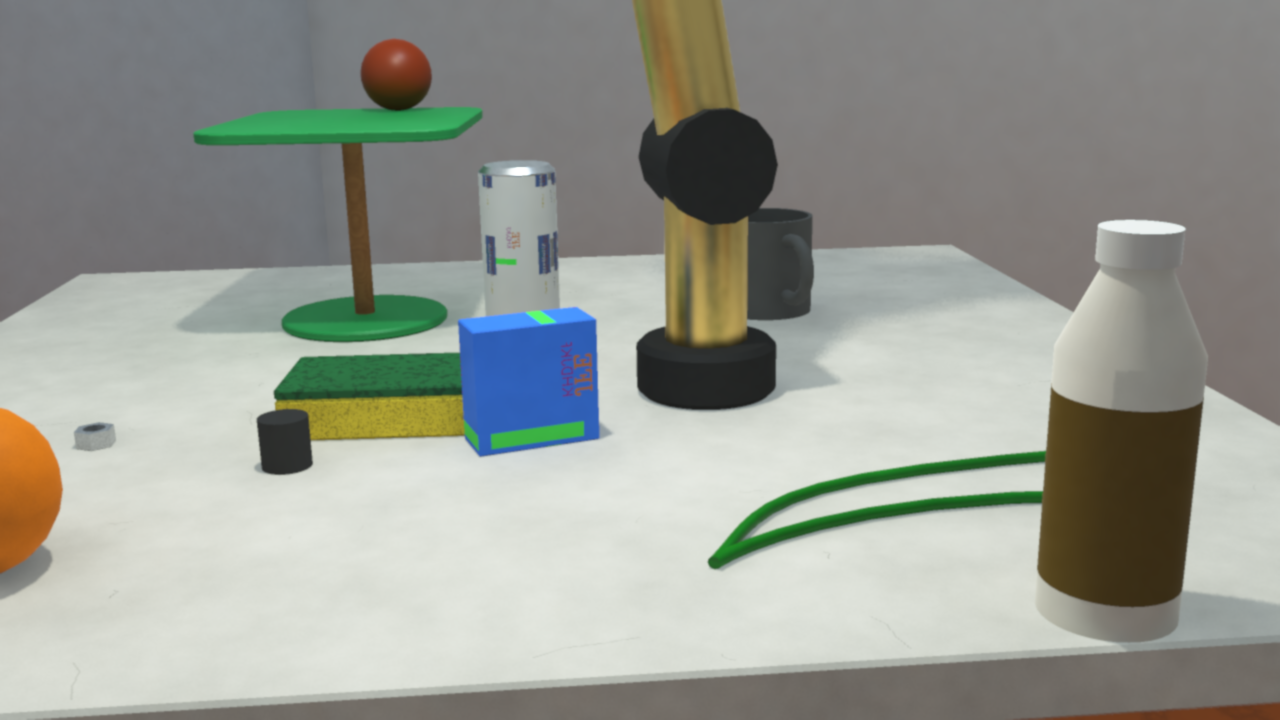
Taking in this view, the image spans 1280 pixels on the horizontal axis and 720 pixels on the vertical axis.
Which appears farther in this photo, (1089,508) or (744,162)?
(744,162)

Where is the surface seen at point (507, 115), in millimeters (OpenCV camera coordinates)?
(-417, -769, 3913)

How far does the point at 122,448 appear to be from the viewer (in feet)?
2.329

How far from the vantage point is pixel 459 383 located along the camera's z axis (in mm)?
714

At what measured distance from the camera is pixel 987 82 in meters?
3.008

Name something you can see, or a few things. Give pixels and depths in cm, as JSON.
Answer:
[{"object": "ball", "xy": [396, 74], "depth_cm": 97.9}, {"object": "box", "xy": [529, 380], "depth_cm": 68.5}]

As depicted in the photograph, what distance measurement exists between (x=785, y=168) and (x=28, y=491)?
2.986m

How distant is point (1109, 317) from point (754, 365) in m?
0.319

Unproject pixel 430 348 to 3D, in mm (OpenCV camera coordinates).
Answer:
(-153, -8, 908)

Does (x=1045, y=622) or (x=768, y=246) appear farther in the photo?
(x=768, y=246)

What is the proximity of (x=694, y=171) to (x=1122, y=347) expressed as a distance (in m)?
0.322

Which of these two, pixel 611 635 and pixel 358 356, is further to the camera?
pixel 358 356

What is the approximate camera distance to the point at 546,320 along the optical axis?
688mm

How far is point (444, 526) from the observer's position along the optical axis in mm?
595

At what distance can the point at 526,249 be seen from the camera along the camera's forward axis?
2.790ft

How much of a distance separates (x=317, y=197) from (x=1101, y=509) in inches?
168.59

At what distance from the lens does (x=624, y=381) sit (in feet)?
2.690

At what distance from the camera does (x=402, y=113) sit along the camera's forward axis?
3.241 ft
